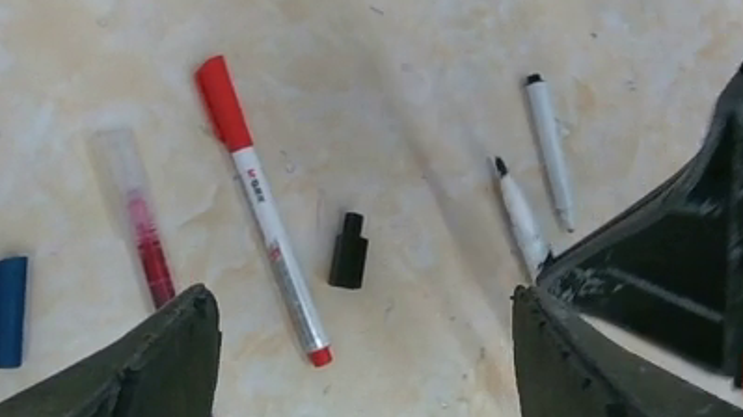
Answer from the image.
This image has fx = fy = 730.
Interpolating halfway from the black cap near 347,267 toward the blue cap near 4,276, is the new point to the right or left of where you started?
a) right
b) left
-> b
After an up-down flip of the picture, where would the blue cap near 4,276 sit relative to the black cap near 347,267: right or left?
a) right
b) left
-> b
